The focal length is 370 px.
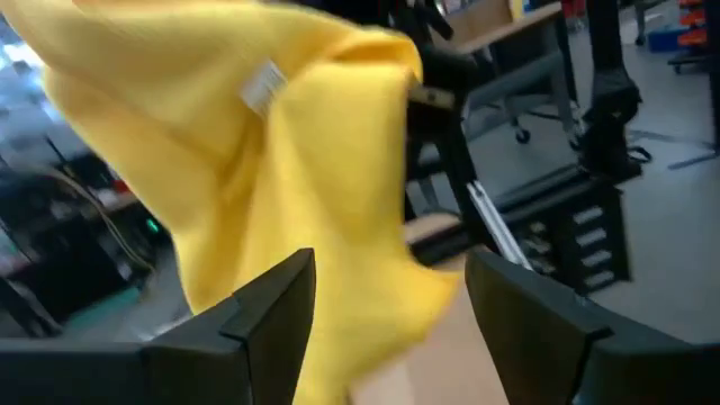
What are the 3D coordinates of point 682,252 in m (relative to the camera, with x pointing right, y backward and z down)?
(1.387, -1.563, 0.201)

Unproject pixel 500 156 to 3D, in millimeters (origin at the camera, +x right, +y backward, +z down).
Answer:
(1226, -3243, -439)

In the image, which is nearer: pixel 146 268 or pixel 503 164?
pixel 503 164

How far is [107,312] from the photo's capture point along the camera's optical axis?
391.8 centimetres

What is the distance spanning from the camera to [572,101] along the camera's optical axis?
322.1 cm

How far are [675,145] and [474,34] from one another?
1.557 meters

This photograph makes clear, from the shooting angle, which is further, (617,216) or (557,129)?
(557,129)

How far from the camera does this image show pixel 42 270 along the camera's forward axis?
12.670 ft

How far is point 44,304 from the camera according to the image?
3872mm

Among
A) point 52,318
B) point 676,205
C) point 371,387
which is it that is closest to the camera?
point 371,387

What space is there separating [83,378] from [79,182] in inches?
211.87

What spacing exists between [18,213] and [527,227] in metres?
5.053

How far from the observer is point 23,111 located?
157.05 inches

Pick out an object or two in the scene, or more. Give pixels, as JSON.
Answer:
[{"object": "yellow cloth", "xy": [281, 146]}]

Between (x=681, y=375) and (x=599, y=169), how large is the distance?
69.7cm

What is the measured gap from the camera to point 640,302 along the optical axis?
141.8cm

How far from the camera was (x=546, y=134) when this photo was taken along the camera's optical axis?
130.21 inches

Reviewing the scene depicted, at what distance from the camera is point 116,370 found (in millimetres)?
36
